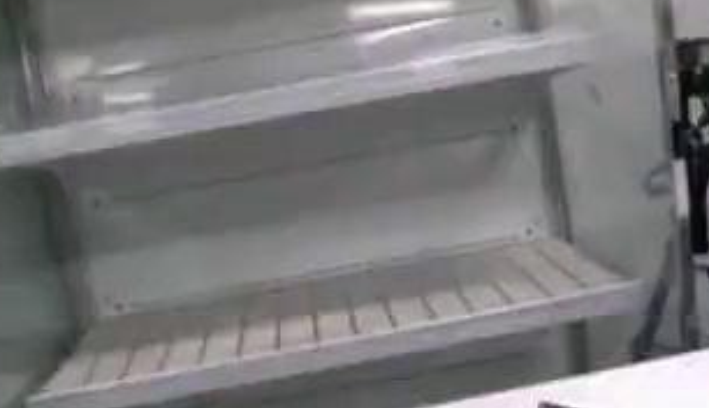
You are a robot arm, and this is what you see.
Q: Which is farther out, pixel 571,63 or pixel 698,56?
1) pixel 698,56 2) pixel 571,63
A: 1
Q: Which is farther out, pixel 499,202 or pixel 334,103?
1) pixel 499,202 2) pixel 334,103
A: 1
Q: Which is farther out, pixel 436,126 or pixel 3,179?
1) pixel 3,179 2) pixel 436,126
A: 2
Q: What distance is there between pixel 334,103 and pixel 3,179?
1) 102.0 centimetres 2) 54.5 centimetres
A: 2
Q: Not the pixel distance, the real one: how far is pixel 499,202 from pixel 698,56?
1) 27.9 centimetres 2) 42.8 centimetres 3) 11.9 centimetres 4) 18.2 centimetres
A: 2
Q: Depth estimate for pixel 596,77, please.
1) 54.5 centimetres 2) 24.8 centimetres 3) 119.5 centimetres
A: 3
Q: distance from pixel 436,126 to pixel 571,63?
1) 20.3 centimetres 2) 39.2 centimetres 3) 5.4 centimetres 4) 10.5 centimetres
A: 2
